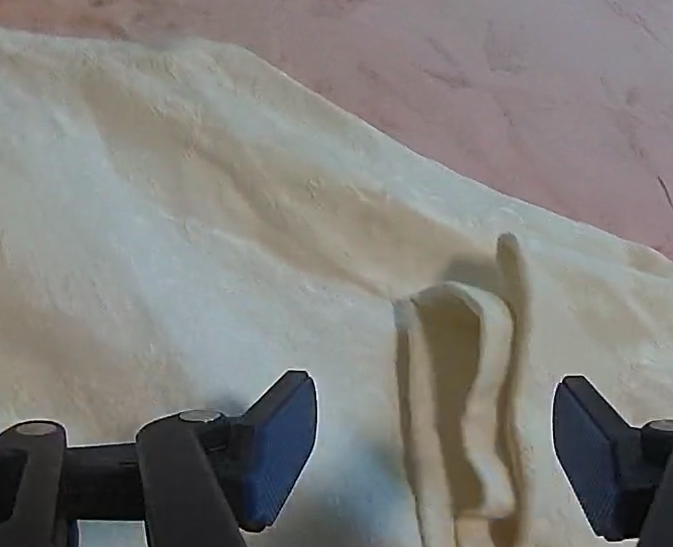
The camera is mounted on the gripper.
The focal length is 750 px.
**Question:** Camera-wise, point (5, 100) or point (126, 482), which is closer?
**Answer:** point (126, 482)

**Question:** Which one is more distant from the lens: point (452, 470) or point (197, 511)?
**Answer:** point (452, 470)

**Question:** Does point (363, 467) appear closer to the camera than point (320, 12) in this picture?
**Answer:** Yes.

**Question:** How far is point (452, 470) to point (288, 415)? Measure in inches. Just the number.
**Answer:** 3.5

